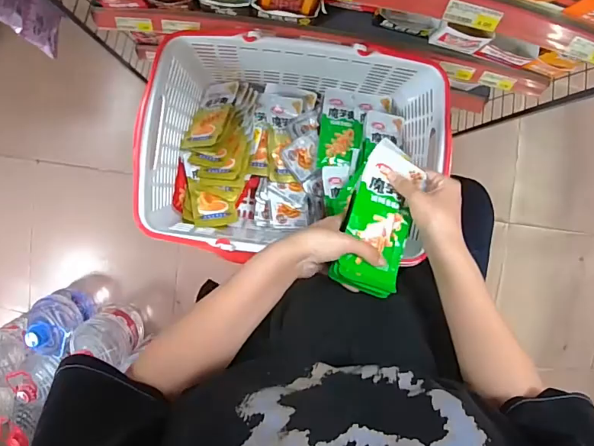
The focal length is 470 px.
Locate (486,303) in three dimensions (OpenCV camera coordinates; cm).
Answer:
(18.2, 7.9, 42.5)

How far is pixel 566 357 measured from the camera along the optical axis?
151.9cm

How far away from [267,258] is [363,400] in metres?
0.187

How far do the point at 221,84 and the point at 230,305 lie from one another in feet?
1.762

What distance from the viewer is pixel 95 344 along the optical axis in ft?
3.564

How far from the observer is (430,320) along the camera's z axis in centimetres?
51.9

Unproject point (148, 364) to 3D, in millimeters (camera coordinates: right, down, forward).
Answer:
(-127, 121, 375)

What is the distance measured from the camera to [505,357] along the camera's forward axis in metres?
0.393

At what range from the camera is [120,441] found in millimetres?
262

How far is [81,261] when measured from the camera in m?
1.409

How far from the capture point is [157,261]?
139.1cm

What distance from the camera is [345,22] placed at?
2.132 ft

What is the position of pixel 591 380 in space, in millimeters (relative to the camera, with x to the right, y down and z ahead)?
(1151, 640, 1511)

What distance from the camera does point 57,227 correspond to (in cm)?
136.0
